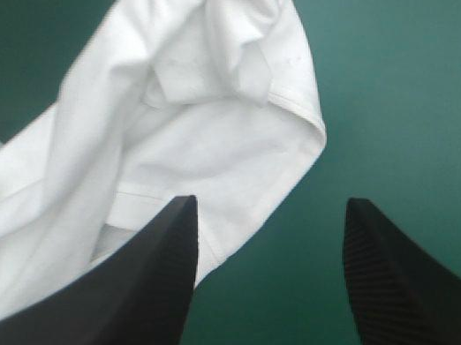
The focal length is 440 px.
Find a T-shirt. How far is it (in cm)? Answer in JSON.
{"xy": [205, 80], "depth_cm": 20.6}
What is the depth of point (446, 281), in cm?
7.9
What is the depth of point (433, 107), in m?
0.24
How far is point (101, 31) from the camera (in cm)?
19.7
